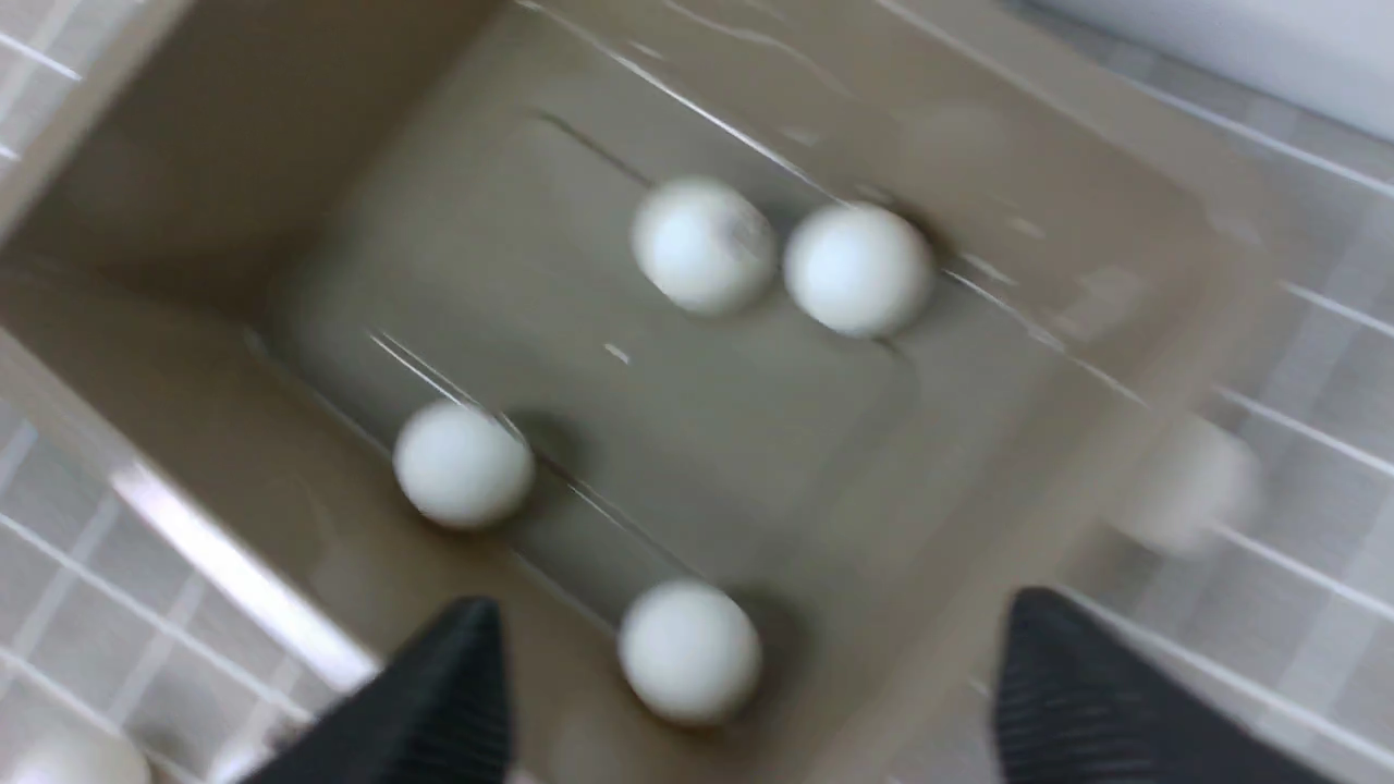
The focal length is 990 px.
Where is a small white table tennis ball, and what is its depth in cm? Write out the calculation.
Location: (858, 257)
Opposite edges: (793, 233), (923, 304)
Size in pixels = √((923 - 793)² + (304 - 233)²) = 148 px
Actual size ≈ 4.7 cm
Depth = focal length · actual size / size in pixels = 990 · 4.7 / 148 = 31.4 cm
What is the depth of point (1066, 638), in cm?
9.9
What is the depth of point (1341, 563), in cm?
29.4
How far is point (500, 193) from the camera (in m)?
0.36
